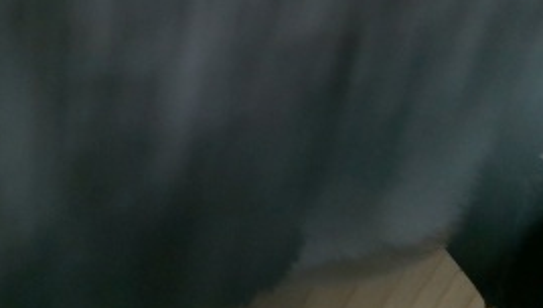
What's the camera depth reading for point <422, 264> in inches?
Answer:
The camera sees point <422, 264> at a depth of 6.3 in.
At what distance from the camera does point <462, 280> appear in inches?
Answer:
Point <462, 280> is at a depth of 6.3 in.
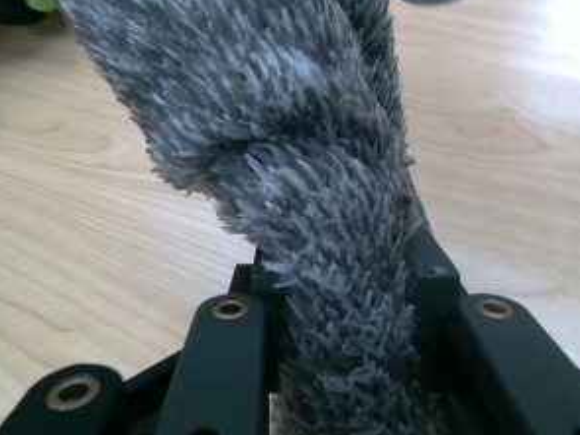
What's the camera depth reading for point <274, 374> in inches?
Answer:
The camera sees point <274, 374> at a depth of 3.2 in.
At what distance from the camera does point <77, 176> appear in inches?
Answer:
Point <77, 176> is at a depth of 9.4 in.
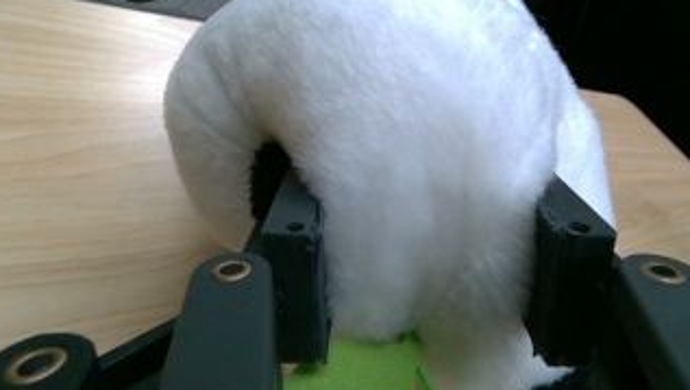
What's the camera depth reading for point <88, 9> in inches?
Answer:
The camera sees point <88, 9> at a depth of 10.9 in.
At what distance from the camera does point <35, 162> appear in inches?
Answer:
Point <35, 162> is at a depth of 7.9 in.
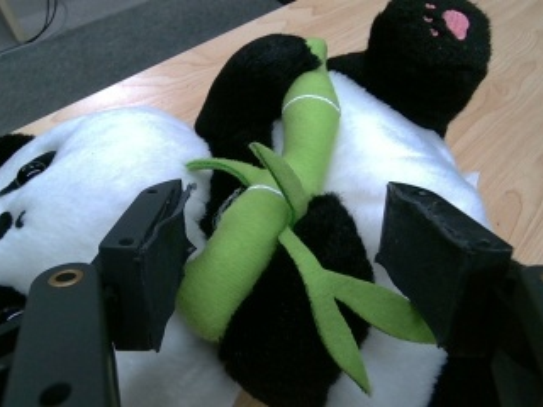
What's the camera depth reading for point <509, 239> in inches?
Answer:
The camera sees point <509, 239> at a depth of 9.3 in.
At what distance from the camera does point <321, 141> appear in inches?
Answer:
Point <321, 141> is at a depth of 4.7 in.
